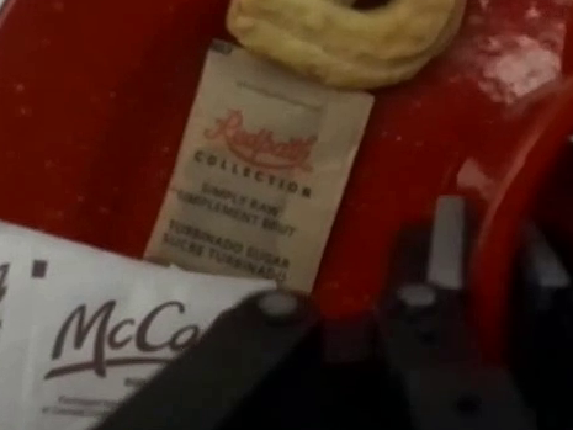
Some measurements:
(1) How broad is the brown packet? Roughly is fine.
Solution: 4 cm
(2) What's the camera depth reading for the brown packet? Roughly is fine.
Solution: 22 cm
